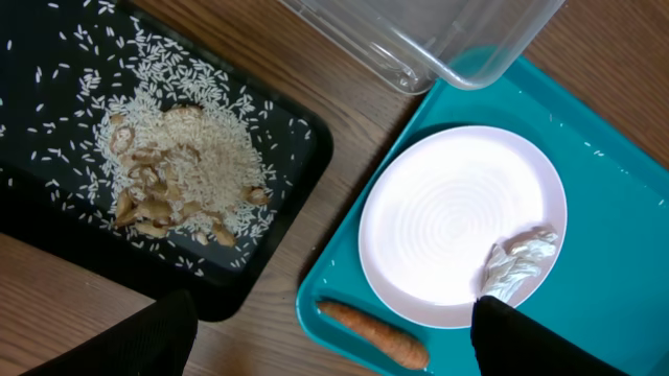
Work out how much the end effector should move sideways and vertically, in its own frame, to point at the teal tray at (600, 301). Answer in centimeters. 27.5 cm to the right, 18.5 cm down
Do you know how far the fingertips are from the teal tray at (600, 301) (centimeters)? 38.2 cm
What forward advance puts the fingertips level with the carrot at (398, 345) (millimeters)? 148 mm
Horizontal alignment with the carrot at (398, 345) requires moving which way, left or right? right
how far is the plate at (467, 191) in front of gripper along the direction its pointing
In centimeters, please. 19.6 cm
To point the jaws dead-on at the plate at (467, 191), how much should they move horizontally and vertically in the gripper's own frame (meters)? 0.116 m to the right, 0.061 m down
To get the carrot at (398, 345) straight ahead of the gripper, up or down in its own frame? down
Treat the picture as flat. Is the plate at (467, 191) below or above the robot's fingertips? above
